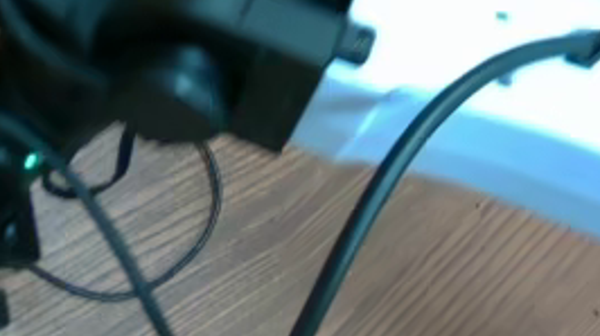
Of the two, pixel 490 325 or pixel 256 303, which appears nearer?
pixel 256 303

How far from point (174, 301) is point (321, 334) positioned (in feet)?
0.374

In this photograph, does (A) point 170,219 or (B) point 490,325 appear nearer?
(A) point 170,219

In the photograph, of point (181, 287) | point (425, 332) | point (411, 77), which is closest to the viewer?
point (411, 77)

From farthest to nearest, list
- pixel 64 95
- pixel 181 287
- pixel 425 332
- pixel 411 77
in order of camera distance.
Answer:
pixel 425 332
pixel 181 287
pixel 64 95
pixel 411 77

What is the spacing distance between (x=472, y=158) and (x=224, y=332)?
0.327 metres

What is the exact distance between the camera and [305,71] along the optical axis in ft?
0.675

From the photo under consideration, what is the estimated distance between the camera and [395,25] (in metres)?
0.210

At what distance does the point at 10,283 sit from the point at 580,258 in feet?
1.571

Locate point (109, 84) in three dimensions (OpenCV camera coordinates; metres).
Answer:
(-0.059, -0.026, 0.221)

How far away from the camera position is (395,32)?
0.686 feet

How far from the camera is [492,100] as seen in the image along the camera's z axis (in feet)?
0.707

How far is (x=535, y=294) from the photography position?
65.1cm

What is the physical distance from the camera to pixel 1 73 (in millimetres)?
259

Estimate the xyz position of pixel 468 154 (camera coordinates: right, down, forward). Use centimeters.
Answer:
(4.8, -0.4, 23.2)

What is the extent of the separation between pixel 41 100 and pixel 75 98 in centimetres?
2.0

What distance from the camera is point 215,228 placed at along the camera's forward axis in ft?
1.783

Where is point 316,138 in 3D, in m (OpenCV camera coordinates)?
(0.004, -0.009, 0.232)

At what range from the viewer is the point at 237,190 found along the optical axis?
1.843 ft

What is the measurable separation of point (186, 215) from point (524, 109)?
355 mm

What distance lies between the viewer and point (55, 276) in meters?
0.479

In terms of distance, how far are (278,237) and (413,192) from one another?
5.13 inches
